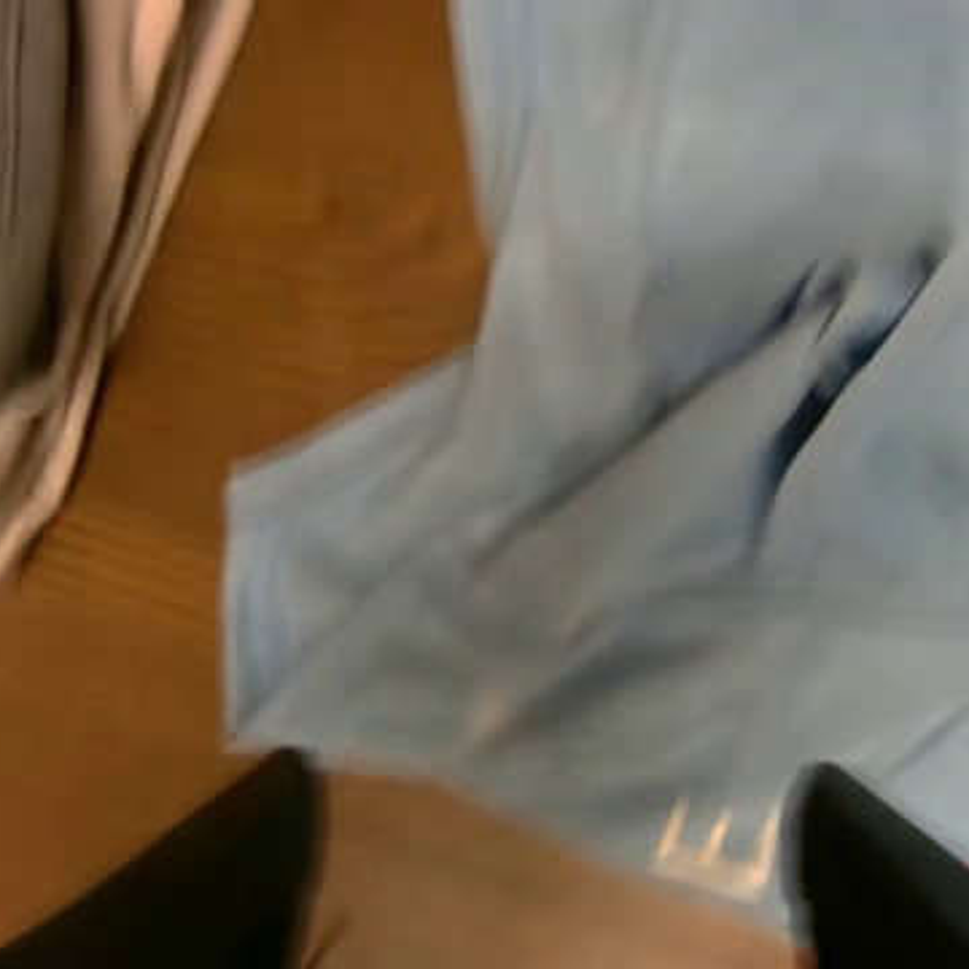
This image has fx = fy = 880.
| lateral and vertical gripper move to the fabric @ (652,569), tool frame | Right: 2.7 centimetres, then down: 6.5 centimetres |
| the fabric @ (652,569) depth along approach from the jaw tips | 15.2 centimetres |
